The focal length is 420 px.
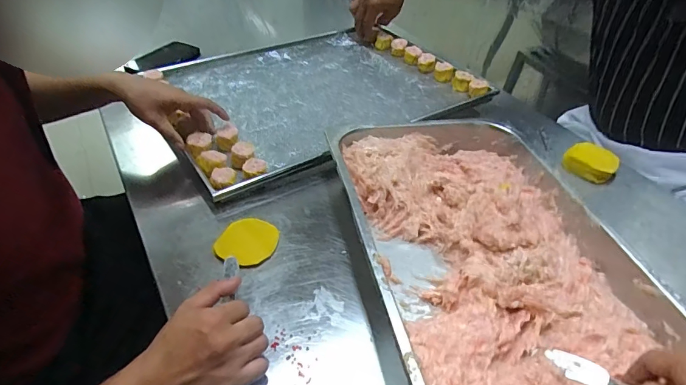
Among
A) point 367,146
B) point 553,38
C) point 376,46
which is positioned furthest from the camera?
point 553,38

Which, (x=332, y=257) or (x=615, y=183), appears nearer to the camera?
(x=332, y=257)

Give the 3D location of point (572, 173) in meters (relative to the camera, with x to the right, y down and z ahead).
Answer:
(0.390, -0.032, 0.719)

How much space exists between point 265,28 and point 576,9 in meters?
1.81

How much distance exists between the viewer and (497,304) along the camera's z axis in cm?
47.7

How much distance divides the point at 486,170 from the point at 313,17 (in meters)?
1.82

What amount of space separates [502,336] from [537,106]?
1439mm

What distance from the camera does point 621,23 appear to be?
0.81m

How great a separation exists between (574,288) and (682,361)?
8.63 inches

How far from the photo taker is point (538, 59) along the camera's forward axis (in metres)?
1.58

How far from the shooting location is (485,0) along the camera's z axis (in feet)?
5.00

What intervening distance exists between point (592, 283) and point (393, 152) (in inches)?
12.23

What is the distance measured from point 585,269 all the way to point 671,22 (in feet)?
1.72

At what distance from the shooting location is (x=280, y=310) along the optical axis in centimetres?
48.0

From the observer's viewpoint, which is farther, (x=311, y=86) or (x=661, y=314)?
(x=311, y=86)

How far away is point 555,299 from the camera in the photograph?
47.9cm

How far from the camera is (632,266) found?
0.49m

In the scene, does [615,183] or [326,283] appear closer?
[326,283]

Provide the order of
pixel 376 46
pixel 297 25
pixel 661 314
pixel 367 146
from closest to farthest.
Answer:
pixel 661 314 → pixel 367 146 → pixel 376 46 → pixel 297 25

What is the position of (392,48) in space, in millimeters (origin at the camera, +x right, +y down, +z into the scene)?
(115, -339, 1001)

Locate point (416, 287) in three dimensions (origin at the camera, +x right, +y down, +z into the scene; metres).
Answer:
(0.090, 0.118, 0.512)

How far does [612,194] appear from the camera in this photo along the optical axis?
2.276ft

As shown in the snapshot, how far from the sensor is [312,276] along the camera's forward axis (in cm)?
52.2
